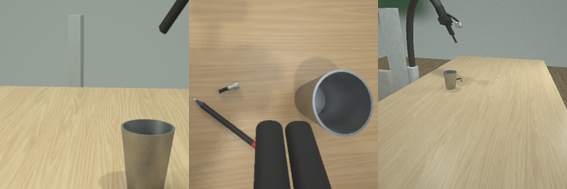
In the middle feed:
depth of the spot at <331, 165>
Give it in cm. Format: JSON -> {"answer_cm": 37.4}
What is the depth value of the bolt near <230, 87> (cm)? Format: JSON -> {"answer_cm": 31.6}
camera to the spot at <289, 57> distance pls
Give it in cm. Format: JSON -> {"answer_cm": 35.3}
Checking: how far is the pen near <226, 123> from my camera right now (cm)? Format: JSON -> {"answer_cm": 31.6}
